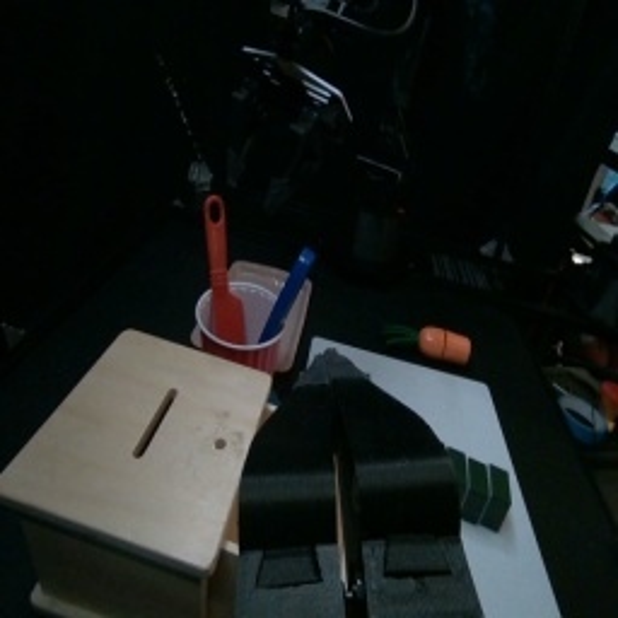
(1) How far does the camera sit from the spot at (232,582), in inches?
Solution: Maybe 9.7 in.
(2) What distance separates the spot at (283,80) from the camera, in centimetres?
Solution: The depth is 38.5 cm.
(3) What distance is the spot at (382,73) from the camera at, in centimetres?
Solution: Somewhere near 92.5 cm.
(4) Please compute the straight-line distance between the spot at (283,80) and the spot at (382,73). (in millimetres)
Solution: My estimate is 637 mm.
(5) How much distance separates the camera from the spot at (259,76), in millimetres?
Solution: Somewhere near 387 mm.
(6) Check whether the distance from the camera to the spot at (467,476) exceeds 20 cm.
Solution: yes
